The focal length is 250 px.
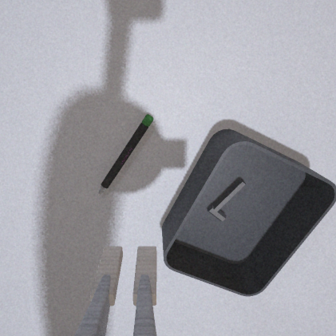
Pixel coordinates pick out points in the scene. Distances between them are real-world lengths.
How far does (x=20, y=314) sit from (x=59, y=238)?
0.119m

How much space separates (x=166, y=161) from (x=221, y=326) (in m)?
0.217

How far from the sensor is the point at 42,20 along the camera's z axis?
0.570 ft

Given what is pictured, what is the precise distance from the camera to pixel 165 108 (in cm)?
20.1

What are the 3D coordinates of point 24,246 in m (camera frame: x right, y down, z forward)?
(-0.144, 0.079, 0.239)

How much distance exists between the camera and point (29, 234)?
0.235 meters

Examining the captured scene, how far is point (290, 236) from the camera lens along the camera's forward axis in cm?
21.6

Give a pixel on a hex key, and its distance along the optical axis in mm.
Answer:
(224, 200), 222 mm

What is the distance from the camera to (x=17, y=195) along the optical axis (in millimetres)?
220

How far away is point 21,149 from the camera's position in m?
0.205

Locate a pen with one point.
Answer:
(126, 152)

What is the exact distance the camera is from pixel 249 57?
0.191 meters

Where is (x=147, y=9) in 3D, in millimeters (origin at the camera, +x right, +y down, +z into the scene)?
(-15, -112, 176)

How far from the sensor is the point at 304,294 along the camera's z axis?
282 millimetres

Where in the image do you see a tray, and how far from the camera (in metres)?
(251,215), 0.238 metres

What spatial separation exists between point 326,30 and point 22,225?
0.304 m
